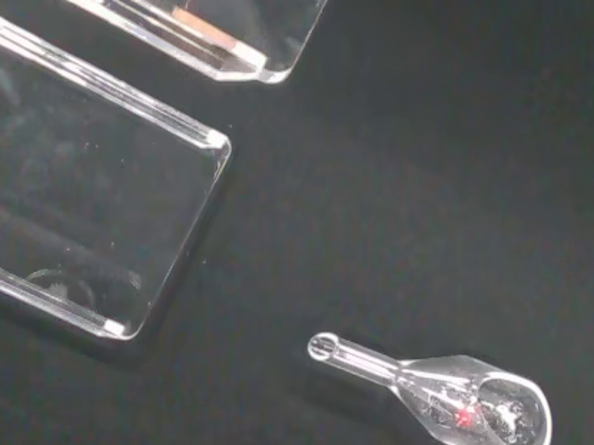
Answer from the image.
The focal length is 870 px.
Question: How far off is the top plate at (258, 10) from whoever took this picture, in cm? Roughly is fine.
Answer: 18 centimeters

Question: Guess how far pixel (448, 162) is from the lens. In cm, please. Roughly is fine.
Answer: 40 centimeters

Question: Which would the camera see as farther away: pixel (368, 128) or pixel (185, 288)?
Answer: Pixel (368, 128)

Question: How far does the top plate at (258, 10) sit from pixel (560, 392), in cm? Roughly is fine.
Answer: 27 centimeters

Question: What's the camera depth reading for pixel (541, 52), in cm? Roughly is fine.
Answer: 45 centimeters

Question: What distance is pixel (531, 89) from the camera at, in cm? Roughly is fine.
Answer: 43 centimeters

